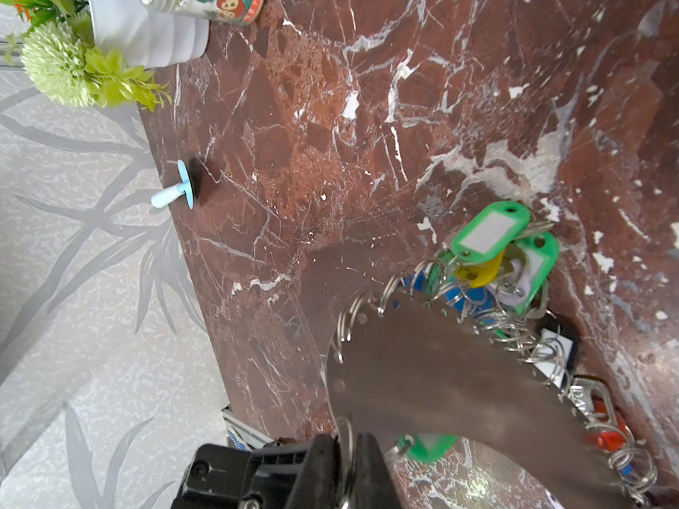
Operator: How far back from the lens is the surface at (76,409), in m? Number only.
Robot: 0.620
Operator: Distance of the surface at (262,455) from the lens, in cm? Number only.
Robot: 15.6
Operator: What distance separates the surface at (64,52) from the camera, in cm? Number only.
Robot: 29.8
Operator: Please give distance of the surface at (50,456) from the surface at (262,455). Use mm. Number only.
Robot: 677
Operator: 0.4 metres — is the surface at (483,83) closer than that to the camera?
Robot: Yep
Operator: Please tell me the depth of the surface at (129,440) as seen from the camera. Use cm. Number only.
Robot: 66.0
